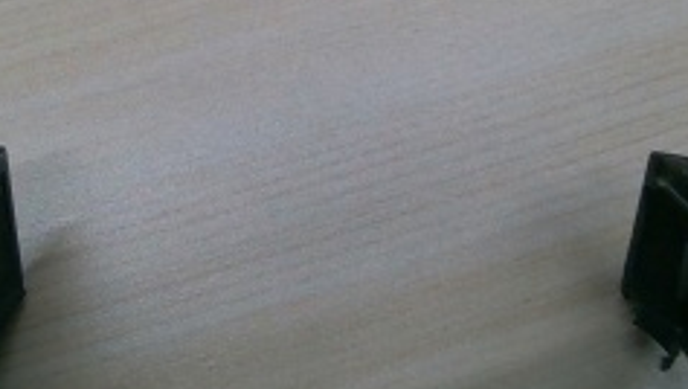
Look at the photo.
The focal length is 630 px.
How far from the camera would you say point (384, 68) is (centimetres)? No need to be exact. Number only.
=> 12
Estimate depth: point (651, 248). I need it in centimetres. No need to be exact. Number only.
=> 9
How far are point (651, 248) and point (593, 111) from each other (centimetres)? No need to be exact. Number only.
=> 4
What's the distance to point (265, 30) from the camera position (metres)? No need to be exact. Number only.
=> 0.12
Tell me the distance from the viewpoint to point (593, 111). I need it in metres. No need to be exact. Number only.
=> 0.12
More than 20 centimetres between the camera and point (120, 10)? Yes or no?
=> no
